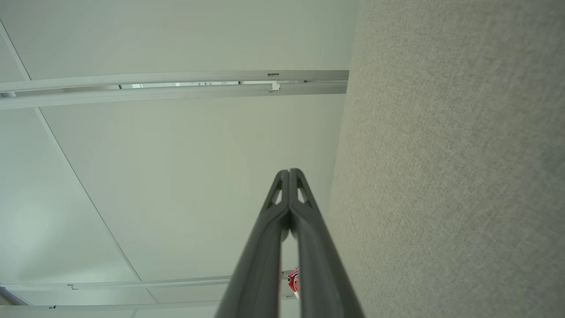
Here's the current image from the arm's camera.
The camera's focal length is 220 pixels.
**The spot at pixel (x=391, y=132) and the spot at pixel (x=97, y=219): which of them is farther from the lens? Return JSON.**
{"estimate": "spot at pixel (x=97, y=219)"}

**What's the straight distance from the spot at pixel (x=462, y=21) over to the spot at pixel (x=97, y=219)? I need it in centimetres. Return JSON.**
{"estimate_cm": 110}

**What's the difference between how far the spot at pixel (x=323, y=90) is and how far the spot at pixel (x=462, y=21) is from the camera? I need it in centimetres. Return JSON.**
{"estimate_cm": 45}

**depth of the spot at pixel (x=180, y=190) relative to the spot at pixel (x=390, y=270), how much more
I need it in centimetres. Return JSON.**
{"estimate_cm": 53}

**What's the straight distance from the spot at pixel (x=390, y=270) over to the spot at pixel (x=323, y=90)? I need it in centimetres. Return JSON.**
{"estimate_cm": 47}

